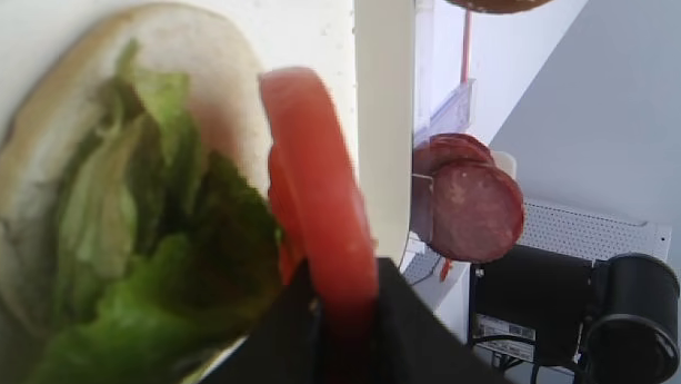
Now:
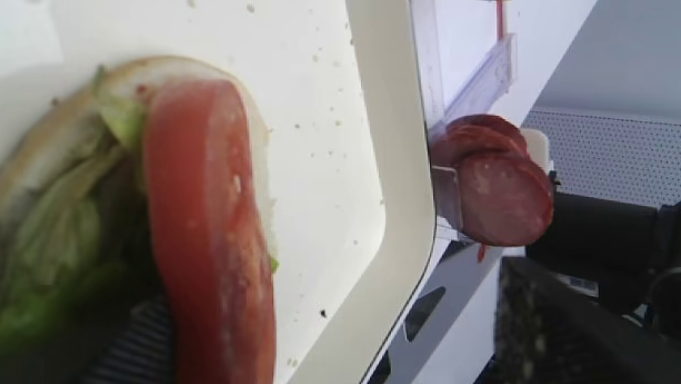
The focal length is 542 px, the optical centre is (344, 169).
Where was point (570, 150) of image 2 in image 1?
hidden
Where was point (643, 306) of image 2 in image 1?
[578, 355]
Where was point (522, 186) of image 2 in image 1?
[497, 196]
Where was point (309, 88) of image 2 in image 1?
[314, 61]
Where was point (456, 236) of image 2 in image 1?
[423, 249]
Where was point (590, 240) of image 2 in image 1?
[532, 286]
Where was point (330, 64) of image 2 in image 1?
[334, 44]
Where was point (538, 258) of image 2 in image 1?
[482, 302]
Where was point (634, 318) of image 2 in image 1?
[570, 368]
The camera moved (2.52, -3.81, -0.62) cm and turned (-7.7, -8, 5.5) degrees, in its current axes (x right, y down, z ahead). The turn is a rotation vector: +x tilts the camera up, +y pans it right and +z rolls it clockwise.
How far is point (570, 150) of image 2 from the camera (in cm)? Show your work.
Match in image 1: hidden, so can't triangulate
Depth by eye ≈ 177.5 cm
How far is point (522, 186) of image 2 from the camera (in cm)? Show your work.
Match in image 1: (497, 196)
Lens distortion: small
Corrected for the turn = (497, 196) rotated by (7.7, 8, -5.5) degrees = (582, 103)
Shift in y = 103 - 186 = -83 px
Pixels from centre = 103 - 169 = -66 px
Depth = (focal length × move down - pixels from centre × move ahead) / shift = (542 × (-3.81) - (-66) × (-0.62)) / (-83) = (-2065.02 - 40.92) / (-83) = -2105.94 / (-83) = 25.4 cm
